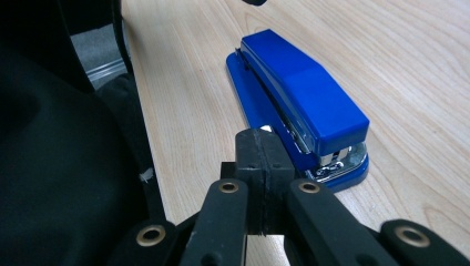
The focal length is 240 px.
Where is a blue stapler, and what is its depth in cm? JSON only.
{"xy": [294, 100], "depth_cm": 11.1}
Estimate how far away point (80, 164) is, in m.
0.174
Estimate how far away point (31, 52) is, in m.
0.356
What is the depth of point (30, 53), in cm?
35.6
